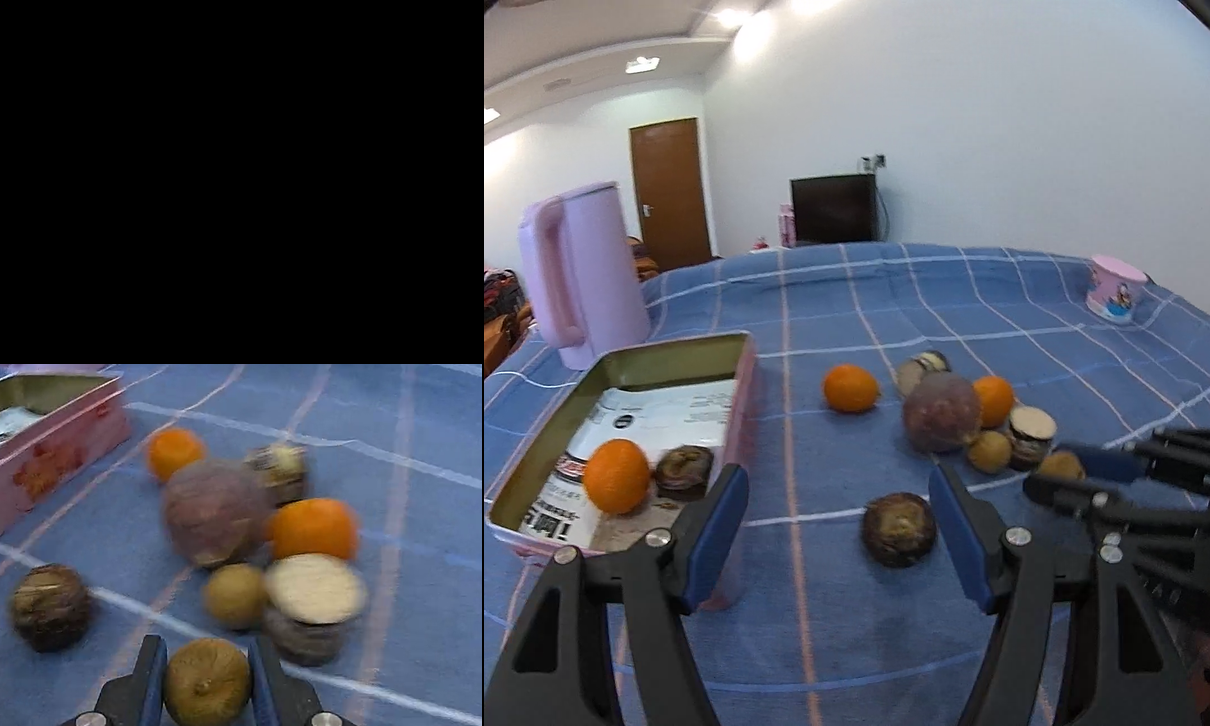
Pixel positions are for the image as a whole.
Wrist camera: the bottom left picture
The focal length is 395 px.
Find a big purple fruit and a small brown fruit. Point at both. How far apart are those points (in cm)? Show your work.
Big purple fruit: at (216, 513), depth ≈ 15.0 cm
Small brown fruit: at (236, 595), depth ≈ 14.2 cm
Difference across the image ≈ 3.1 cm
Depth difference = 15.0 − 14.2 = 0.8 cm
Distance = √(difference across the image² + depth difference²) = √(3.1² + 0.8²) = 3.2 cm
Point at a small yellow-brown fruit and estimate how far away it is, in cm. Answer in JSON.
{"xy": [207, 684], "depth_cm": 10.1}
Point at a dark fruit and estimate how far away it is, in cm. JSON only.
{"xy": [51, 607], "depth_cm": 14.1}
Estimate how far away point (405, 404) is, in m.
0.324
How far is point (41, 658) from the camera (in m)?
0.146
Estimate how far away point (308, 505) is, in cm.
16.6
